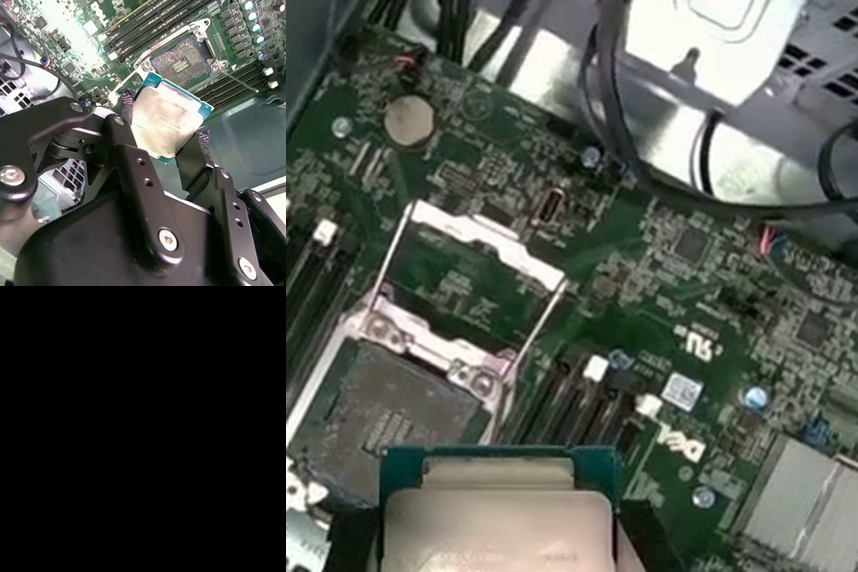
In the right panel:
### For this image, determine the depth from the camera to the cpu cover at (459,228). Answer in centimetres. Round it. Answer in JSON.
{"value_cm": 28}

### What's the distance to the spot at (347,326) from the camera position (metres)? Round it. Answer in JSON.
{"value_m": 0.32}

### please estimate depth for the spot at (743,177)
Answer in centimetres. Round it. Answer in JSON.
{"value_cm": 35}

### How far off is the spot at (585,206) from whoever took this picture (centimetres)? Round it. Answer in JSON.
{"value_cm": 33}

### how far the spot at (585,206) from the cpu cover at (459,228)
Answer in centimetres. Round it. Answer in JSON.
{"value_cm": 7}

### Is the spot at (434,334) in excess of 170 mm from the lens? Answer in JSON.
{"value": true}

